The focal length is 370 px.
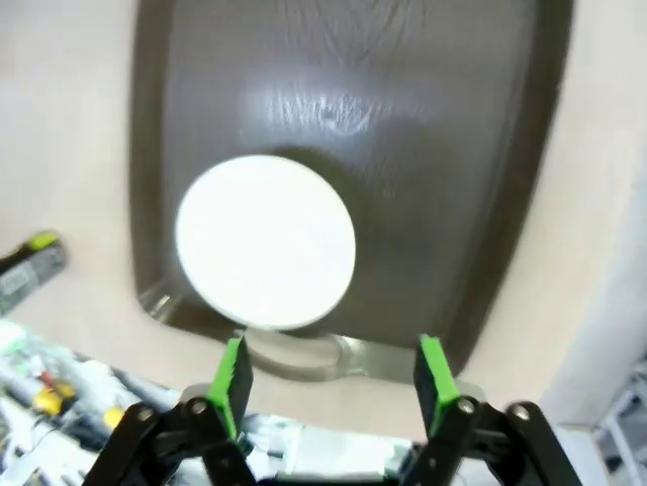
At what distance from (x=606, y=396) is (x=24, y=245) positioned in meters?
2.170

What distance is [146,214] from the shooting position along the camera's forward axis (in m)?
0.270

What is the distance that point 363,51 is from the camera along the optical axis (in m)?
0.212

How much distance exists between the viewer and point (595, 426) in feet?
4.841

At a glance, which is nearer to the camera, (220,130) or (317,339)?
(220,130)

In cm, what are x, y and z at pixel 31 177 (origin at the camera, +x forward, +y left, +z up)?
(29.3, 31.4, 7.8)

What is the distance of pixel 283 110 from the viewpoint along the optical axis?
0.775 feet

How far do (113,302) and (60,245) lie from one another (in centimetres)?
8.5

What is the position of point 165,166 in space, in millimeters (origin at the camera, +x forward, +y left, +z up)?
(265, 129, 67)

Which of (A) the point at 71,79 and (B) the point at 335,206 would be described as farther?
(A) the point at 71,79

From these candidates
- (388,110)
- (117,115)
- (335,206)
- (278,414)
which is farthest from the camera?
(278,414)

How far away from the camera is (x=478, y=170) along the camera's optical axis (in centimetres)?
23.5

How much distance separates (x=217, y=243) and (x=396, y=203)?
0.408ft

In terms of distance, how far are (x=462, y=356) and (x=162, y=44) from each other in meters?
0.338

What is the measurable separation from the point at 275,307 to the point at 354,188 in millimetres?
97

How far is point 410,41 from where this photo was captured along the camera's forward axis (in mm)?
204

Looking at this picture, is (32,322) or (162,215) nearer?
(162,215)

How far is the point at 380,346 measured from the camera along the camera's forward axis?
12.10 inches

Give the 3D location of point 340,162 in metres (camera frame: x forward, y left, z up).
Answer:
(0.247, -0.008, 0.061)

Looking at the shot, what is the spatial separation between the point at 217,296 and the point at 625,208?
0.318 metres

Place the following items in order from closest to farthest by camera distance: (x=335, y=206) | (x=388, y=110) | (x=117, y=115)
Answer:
(x=335, y=206)
(x=388, y=110)
(x=117, y=115)

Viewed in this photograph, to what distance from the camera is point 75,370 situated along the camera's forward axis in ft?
2.110

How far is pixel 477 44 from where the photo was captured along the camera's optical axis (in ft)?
0.649
